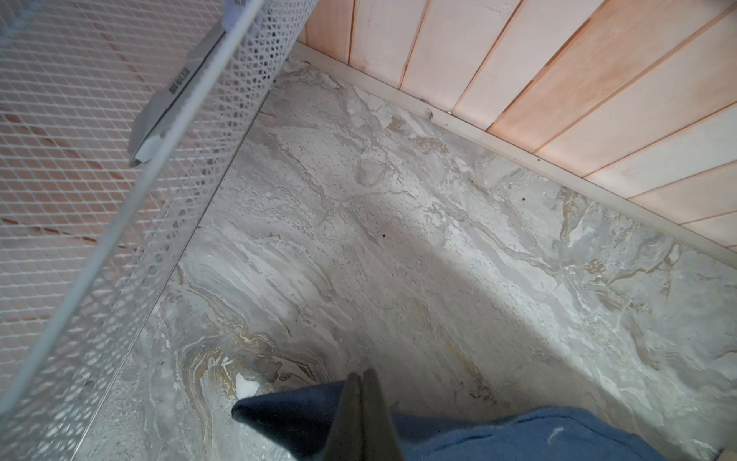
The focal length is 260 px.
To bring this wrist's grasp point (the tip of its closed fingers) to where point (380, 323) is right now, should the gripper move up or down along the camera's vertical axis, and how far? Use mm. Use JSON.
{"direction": "down", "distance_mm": 28}

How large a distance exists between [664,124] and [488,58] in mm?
169

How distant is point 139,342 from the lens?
0.722 feet

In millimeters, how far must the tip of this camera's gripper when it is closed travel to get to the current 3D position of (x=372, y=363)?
155

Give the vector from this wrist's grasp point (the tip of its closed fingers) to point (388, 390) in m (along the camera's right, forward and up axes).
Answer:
(0.024, 0.140, -0.081)

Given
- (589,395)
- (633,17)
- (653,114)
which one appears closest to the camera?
(633,17)

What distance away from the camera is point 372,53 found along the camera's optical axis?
0.28 meters

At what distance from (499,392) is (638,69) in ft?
0.93

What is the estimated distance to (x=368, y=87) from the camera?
0.29m

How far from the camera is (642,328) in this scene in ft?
0.90

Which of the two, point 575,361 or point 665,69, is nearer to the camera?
point 665,69

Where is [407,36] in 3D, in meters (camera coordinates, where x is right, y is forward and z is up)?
(0.044, 0.251, 0.181)

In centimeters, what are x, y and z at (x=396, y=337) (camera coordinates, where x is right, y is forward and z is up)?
(3.3, 24.4, -9.0)

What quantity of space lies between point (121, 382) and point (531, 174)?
437mm

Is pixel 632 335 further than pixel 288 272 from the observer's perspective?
Yes

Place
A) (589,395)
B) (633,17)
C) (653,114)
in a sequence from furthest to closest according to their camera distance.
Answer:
1. (589,395)
2. (653,114)
3. (633,17)

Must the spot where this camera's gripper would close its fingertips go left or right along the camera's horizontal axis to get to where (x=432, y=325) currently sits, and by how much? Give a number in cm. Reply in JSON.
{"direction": "right", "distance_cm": 6.8}

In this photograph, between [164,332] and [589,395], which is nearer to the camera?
[164,332]

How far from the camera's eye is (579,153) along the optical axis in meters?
0.29

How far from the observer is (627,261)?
28.6 centimetres

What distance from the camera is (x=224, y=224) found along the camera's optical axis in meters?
0.24

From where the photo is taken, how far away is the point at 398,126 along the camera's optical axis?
0.931 ft

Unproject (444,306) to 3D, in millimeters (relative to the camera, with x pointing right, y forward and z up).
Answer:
(81, 254, -65)

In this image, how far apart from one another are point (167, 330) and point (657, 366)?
483mm

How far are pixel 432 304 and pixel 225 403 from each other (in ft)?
0.66

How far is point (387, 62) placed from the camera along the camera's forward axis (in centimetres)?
28.1

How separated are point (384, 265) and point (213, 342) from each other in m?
0.17
